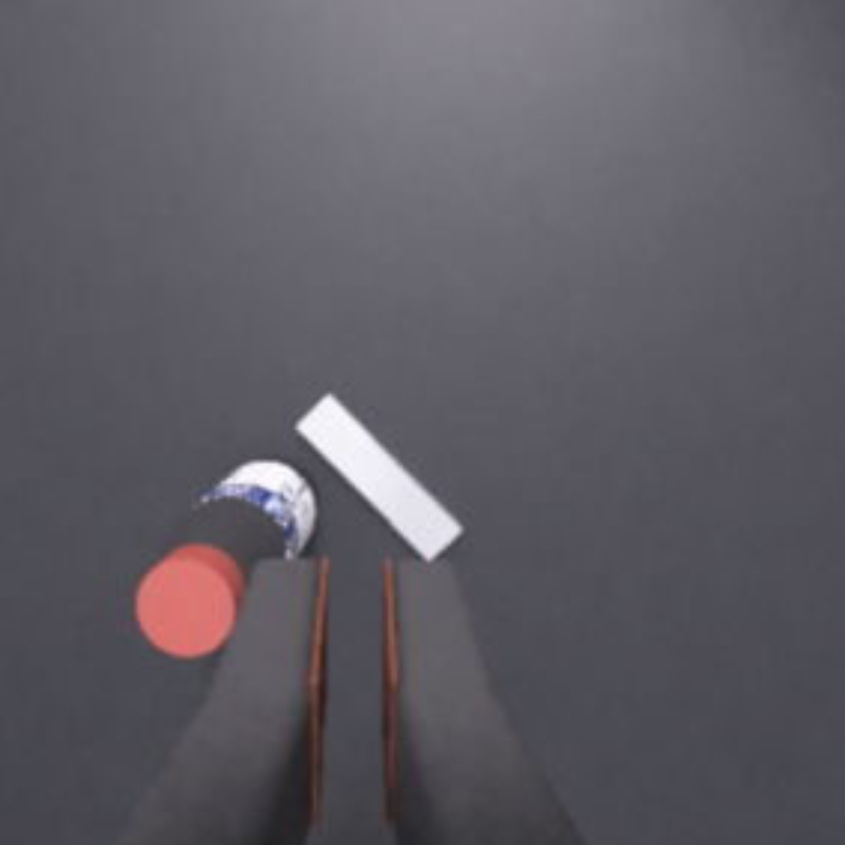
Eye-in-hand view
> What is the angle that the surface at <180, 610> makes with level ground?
~0 deg.
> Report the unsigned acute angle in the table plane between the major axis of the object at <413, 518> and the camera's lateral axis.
~46 deg.
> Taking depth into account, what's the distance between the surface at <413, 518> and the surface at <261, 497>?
~8.2 cm.
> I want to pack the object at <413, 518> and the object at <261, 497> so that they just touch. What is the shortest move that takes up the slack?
~1.3 cm.
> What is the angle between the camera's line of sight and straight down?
~10 deg.
